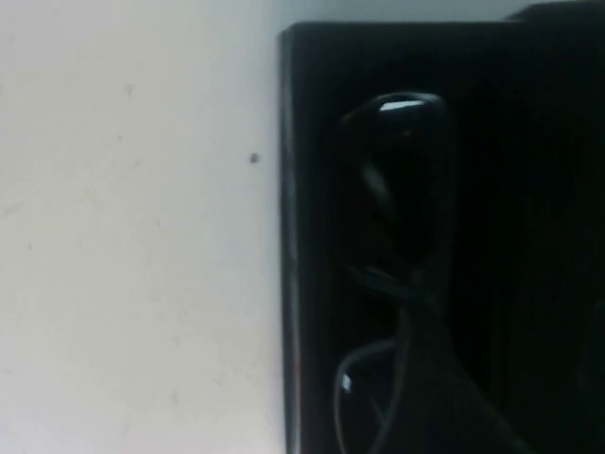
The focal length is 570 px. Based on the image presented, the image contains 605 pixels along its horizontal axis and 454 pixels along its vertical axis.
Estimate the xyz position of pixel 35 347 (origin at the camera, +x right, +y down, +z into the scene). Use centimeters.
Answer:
(-9.0, 3.7, 19.7)

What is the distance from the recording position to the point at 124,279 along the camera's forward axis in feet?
0.647

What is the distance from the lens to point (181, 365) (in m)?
0.203

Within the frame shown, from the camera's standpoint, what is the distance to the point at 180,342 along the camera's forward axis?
202 mm

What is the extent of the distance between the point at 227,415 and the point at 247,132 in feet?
0.329

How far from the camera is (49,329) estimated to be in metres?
0.197

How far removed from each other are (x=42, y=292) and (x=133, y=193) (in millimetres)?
45

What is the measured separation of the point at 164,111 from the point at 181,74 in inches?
0.52

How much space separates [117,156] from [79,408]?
8.9 cm

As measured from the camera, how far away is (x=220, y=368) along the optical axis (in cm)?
20.4

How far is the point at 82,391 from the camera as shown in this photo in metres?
0.202

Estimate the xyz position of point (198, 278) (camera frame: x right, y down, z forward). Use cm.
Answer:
(-3.6, 1.4, 19.9)

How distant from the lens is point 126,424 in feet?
0.674

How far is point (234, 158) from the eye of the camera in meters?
0.193

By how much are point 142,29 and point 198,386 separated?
0.122 meters

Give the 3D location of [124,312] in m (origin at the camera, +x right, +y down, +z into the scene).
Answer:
(-0.061, 0.025, 0.199)

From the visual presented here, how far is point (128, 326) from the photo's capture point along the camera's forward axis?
0.200 meters
